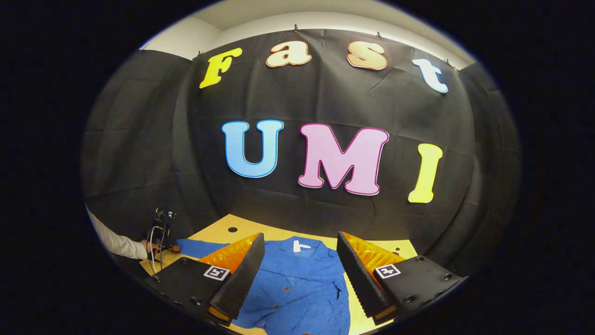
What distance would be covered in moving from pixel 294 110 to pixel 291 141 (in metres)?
0.158

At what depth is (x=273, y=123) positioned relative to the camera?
63.4 centimetres

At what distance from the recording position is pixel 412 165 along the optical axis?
20.51 inches

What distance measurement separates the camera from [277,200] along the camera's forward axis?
729mm

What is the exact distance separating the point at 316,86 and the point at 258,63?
0.362 m

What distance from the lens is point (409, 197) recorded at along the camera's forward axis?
21.59 inches

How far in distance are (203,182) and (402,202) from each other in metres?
1.152

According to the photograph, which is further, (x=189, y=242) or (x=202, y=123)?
(x=202, y=123)

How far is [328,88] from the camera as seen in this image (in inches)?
21.60

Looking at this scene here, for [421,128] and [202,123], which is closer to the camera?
[421,128]

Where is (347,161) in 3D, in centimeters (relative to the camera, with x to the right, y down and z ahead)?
(19.8, -4.7, 59.2)

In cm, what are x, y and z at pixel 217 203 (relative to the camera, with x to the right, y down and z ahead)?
(-52.8, 23.8, 84.7)

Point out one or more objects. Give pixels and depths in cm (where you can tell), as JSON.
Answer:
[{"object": "person", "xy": [116, 242]}, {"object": "blue button-up shirt", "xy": [297, 284], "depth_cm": 38.1}]

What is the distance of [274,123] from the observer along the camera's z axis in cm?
63.4

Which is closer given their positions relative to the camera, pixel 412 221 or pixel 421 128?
pixel 421 128

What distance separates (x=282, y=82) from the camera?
22.83 inches

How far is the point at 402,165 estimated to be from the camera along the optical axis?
53.4 centimetres

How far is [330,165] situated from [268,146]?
29.2 cm
